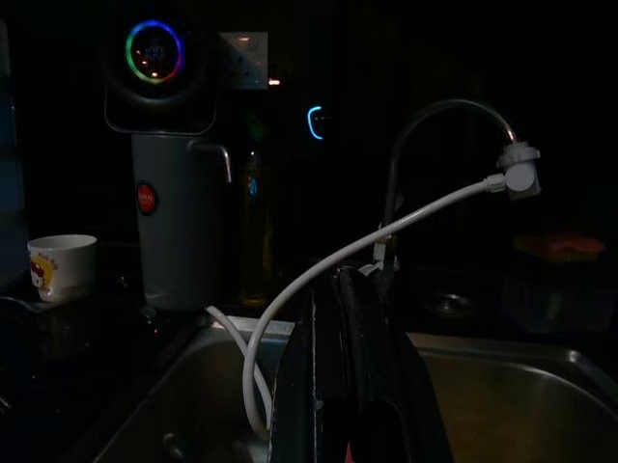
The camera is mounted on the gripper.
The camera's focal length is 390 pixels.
Q: State how much farther from the camera pixel (539, 288) is than pixel (317, 336). Answer in mm. No need to be exact. Leave out the unit.
A: 442
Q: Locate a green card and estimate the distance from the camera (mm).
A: not in this picture
Q: From where this photo was taken, how far away is pixel (466, 195)? Answer in mm. No need to be exact. Leave out the unit.
A: 432
